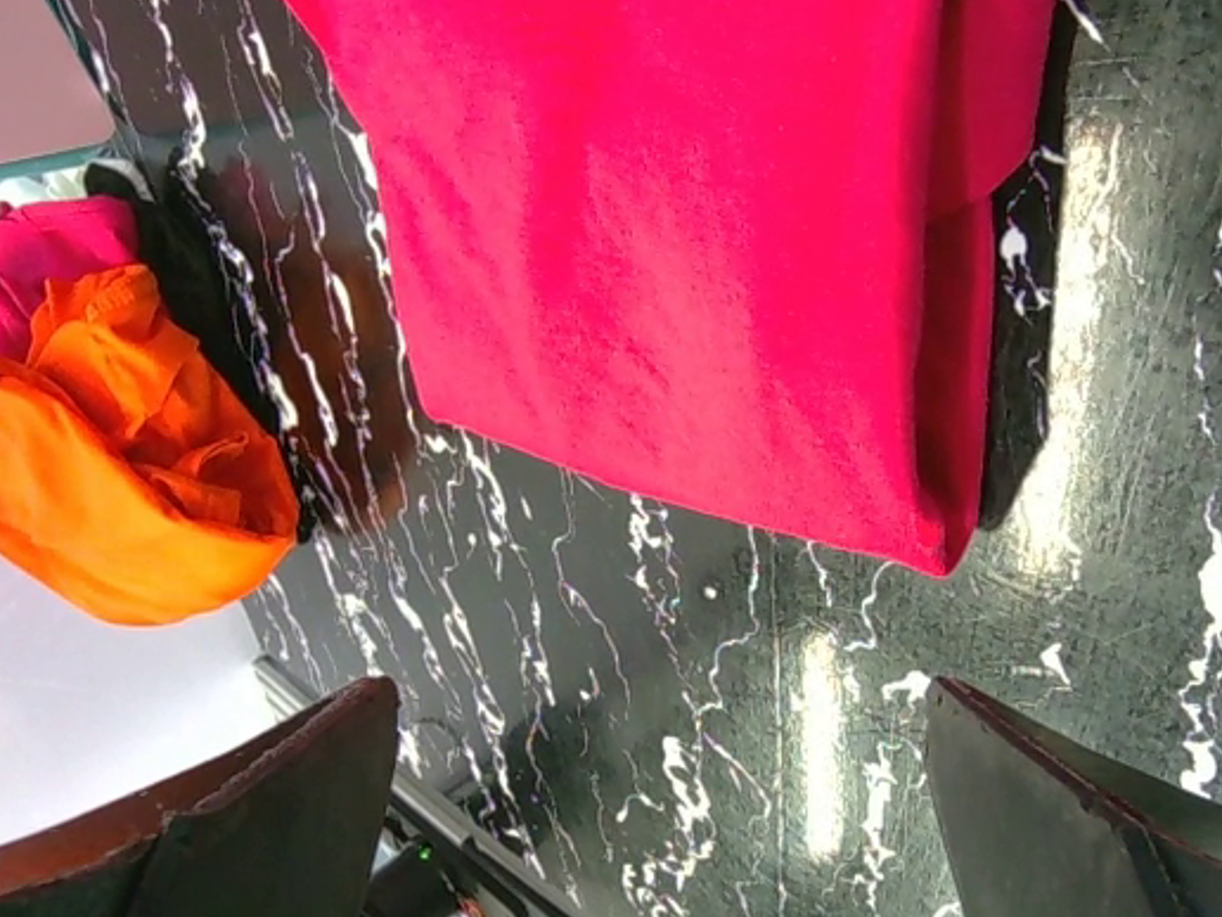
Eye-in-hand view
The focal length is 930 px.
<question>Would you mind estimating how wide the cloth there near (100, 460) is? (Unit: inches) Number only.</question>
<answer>6.9</answer>
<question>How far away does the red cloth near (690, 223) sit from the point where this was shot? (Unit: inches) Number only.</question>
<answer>8.3</answer>
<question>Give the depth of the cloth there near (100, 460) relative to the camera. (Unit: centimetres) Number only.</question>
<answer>47.7</answer>
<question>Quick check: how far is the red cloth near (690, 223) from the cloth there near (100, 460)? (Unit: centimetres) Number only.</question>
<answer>40.2</answer>
